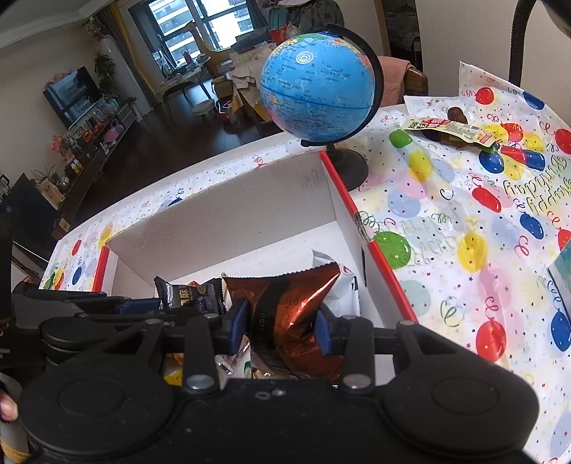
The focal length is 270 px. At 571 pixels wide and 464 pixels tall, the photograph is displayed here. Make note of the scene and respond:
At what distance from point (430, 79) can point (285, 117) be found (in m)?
0.94

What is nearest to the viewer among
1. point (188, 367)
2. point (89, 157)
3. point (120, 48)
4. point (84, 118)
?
point (188, 367)

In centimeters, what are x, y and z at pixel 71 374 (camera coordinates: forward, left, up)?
(4.6, 5.3, -3.4)

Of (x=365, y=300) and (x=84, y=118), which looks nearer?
(x=365, y=300)

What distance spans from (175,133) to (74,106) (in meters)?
1.82

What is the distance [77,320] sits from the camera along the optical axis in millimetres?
127

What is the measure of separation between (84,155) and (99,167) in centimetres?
27.2

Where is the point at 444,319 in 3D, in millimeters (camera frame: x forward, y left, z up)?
(220, -162, -75)

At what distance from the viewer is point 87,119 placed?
278.3 centimetres

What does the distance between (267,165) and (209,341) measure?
0.702ft

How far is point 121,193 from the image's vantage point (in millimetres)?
2261

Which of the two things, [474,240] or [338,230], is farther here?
[338,230]

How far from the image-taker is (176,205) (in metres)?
0.27

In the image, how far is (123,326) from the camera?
0.14 m

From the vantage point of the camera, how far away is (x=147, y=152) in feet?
8.70

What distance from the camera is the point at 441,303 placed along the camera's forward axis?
0.23 meters

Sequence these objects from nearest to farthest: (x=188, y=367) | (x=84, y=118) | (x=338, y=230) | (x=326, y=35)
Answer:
(x=188, y=367) → (x=326, y=35) → (x=338, y=230) → (x=84, y=118)

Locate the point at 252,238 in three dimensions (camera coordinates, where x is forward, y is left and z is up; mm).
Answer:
(329, 35, 6)

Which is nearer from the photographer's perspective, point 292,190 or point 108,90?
point 292,190

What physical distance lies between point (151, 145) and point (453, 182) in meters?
3.22

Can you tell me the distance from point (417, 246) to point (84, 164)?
11.263 ft

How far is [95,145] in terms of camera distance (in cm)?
267.5

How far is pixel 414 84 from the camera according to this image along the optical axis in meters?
0.55
